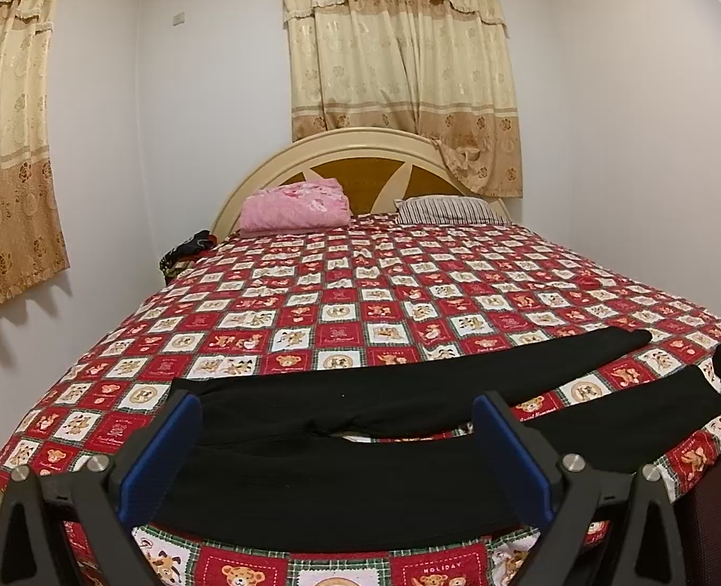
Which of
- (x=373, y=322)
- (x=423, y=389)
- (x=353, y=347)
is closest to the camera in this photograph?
(x=423, y=389)

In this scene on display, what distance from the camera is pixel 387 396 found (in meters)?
0.429

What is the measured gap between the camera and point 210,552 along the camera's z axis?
220mm

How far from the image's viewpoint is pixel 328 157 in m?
1.814

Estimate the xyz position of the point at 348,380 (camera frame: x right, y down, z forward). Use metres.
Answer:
(-0.016, 0.129, 0.468)

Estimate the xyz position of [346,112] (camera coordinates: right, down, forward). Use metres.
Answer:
(-0.066, -1.089, 1.751)

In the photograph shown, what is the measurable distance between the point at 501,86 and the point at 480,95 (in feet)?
0.604

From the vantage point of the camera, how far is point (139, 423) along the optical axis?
1.254 ft

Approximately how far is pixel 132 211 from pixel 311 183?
118.6 centimetres

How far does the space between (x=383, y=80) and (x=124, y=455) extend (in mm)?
2133

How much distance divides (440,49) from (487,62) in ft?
1.031

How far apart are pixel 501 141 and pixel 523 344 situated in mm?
1743

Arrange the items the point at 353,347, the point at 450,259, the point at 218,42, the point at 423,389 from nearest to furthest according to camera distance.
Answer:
the point at 423,389
the point at 353,347
the point at 450,259
the point at 218,42

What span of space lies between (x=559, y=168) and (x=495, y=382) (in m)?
2.138

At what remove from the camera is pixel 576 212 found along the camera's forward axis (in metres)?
1.938

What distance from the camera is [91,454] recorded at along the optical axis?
0.997ft

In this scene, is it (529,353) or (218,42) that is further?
(218,42)

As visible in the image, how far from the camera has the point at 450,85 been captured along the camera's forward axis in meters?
1.707

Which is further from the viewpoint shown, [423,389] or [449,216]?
[449,216]

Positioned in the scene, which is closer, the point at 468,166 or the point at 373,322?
the point at 373,322

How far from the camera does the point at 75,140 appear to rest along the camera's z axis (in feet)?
3.466

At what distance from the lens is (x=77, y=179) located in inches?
44.27

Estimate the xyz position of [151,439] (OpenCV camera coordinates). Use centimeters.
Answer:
(-6.1, 4.3, 7.4)
